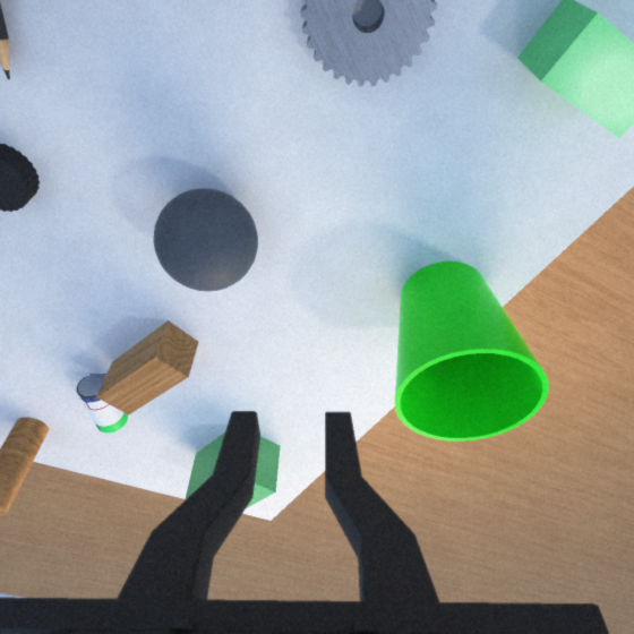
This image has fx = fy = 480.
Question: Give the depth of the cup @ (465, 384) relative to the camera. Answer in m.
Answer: Depth: 0.307 m.

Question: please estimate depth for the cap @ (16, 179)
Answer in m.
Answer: 0.259 m from the camera.

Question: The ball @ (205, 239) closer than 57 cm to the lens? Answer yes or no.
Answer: Yes

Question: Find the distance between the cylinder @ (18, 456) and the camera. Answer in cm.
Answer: Roughly 41.2 cm from the viewpoint.

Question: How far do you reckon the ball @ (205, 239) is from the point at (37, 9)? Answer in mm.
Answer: I get 125 mm.

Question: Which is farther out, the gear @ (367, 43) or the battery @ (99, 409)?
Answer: The farther one is the battery.

